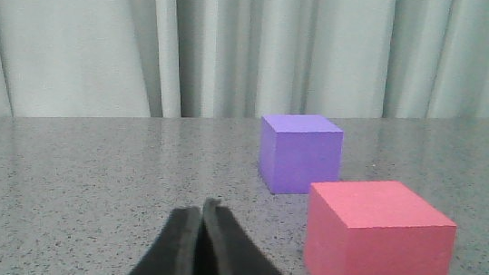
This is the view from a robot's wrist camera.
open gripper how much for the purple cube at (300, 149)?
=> roughly 7.9 cm
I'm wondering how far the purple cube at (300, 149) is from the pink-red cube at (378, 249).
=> roughly 16.7 cm
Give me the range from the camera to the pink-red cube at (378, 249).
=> roughly 23.6 cm
